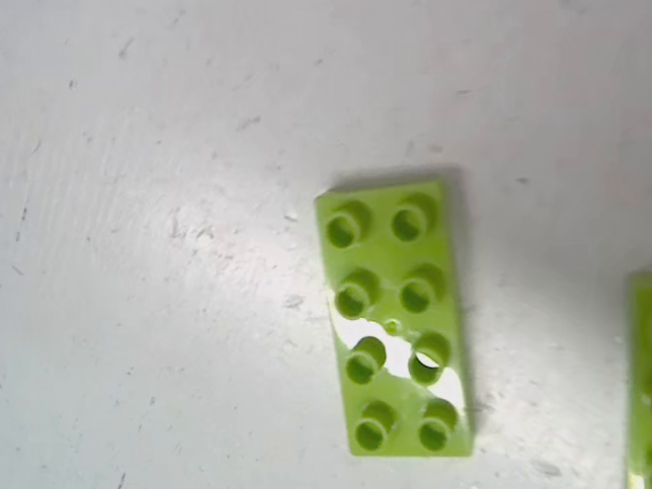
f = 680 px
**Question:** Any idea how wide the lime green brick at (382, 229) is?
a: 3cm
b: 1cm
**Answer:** a

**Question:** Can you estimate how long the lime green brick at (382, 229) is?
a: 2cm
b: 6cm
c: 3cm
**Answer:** b

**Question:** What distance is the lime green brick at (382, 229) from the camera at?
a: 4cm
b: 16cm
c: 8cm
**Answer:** b

